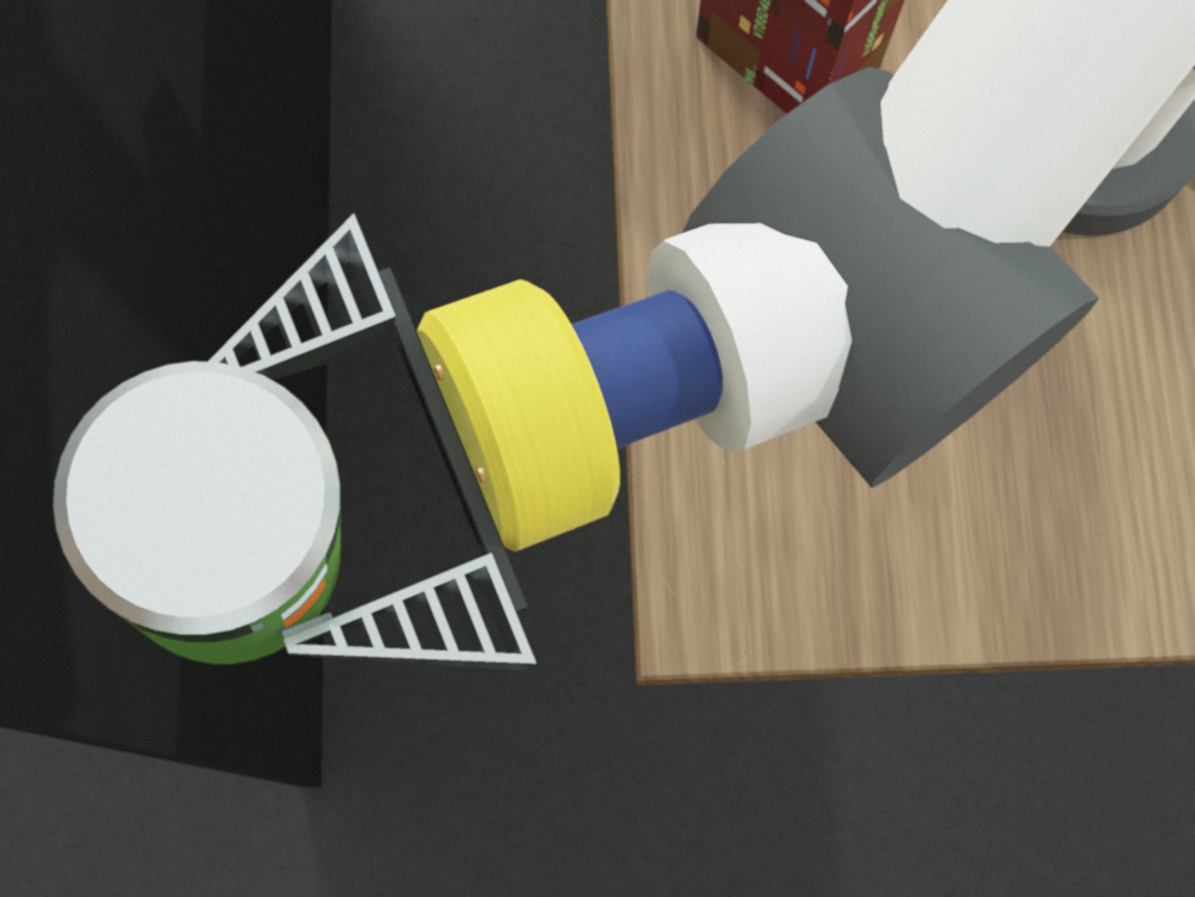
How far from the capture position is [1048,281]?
44.7cm

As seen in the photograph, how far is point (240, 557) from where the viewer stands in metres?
0.380

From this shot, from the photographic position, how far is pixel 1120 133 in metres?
0.440

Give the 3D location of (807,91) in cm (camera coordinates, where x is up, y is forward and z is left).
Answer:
(20.0, 81.0, -11.8)

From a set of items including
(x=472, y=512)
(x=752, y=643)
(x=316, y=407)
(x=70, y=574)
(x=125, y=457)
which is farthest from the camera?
(x=316, y=407)

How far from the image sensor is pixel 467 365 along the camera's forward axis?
16.53 inches

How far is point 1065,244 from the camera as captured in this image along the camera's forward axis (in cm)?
82.7

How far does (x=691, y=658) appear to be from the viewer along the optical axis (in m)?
0.765

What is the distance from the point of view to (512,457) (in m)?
0.419

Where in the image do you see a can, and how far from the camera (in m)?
(202, 509), 0.381 m

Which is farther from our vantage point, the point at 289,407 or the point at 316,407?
the point at 316,407

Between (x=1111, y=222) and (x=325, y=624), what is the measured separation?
0.558 metres

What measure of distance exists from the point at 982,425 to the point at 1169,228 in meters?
0.165

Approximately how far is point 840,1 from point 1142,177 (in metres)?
0.211

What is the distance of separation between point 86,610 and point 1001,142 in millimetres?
631

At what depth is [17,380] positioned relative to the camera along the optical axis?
0.768 metres

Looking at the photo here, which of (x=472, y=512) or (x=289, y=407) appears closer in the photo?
(x=289, y=407)

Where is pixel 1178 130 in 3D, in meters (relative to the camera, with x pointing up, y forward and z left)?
(0.178, 0.808, -0.325)
